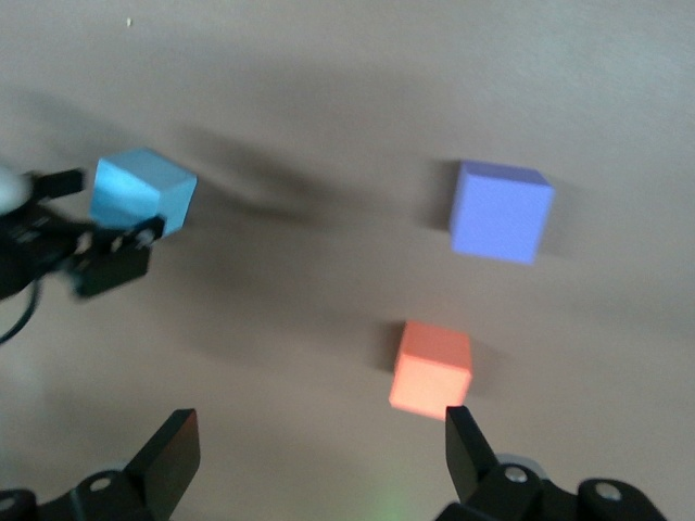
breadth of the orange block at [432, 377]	6.7cm
